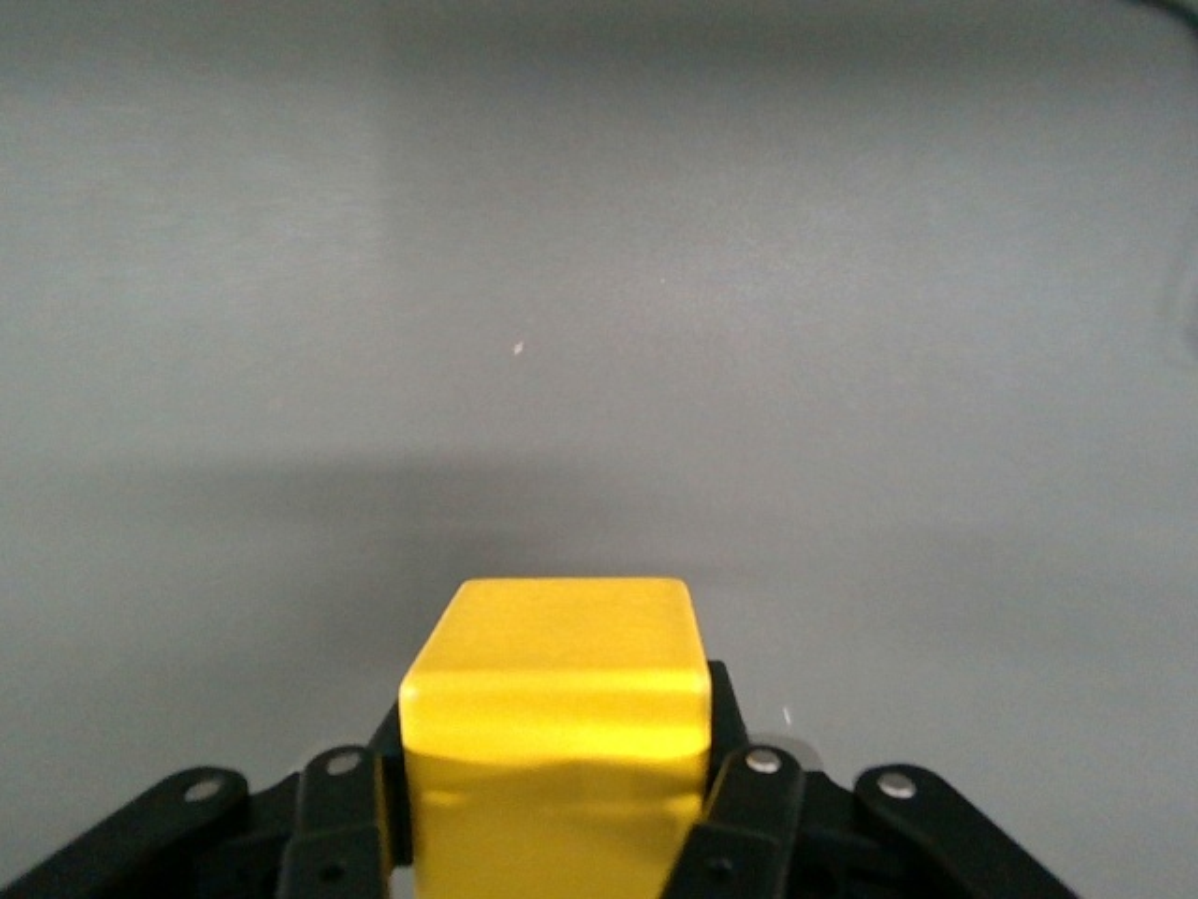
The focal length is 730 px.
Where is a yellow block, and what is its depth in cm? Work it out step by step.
Pixel: (555, 697)
Opposite edges: (403, 738), (708, 738)
Size in the image = 708 − 403 = 305 px
Actual size ≈ 4.6 cm
Depth = focal length × actual size ÷ size in the image = 730 × 4.6 ÷ 305 = 11.0 cm
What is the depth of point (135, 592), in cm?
36.7
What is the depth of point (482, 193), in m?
0.330
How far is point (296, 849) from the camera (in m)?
0.092
